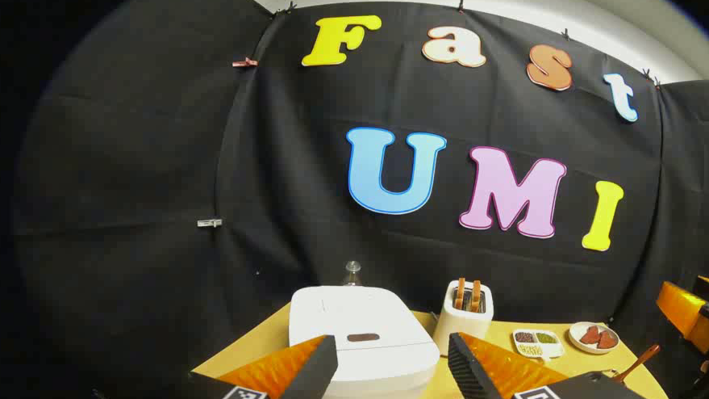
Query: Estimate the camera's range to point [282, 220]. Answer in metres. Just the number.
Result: 0.911
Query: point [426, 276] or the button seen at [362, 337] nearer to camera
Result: button seen at [362, 337]
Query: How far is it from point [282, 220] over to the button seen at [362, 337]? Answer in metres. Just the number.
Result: 0.646
